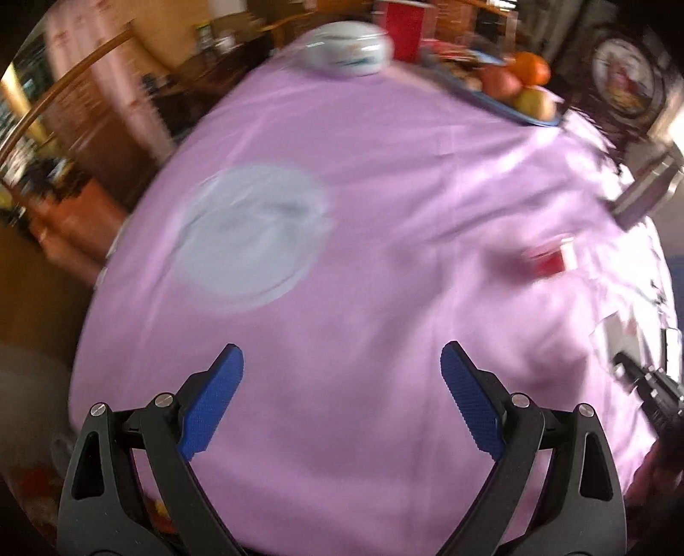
### Depth comparison between the surface at (490, 196) and the surface at (294, 278): which is farther?
surface at (490, 196)

### How far back from the lens is the cloth located at (342, 278)? I need it in inches.
8.2

### Tell me the distance from the viewpoint to the surface at (208, 291). I need it in inches.
7.8

### How far away does the surface at (490, 425) sit from the point where this was shot? I need it in inches.
2.5

### Depth estimate for the surface at (468, 314), please. I need it in inches.
7.8

### Depth reading at the surface at (494, 298)? I need it in inches.
8.0

### Q: distance between the surface at (208, 291) and the cloth located at (342, 278)? I need it in inches.
4.4

### Is the gap between the camera and the surface at (423, 269) smaller than 5 inches?
nope

